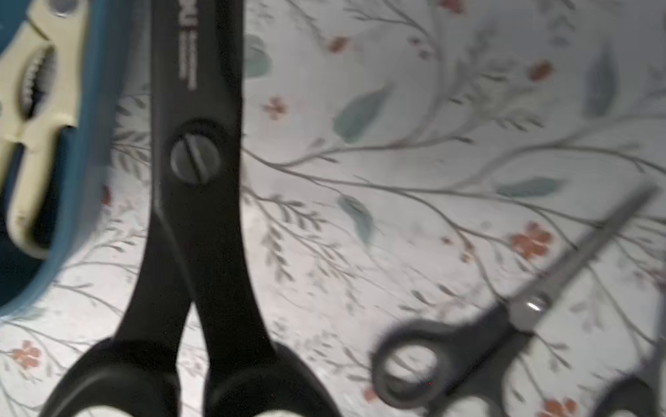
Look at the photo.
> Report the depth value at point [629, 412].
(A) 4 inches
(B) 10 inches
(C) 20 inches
(B)
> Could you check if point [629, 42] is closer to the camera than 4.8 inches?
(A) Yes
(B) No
(B)
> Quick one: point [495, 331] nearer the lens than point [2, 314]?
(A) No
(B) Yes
(A)
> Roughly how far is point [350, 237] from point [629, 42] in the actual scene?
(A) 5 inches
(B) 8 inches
(A)
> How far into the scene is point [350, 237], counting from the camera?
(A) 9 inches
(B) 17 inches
(A)
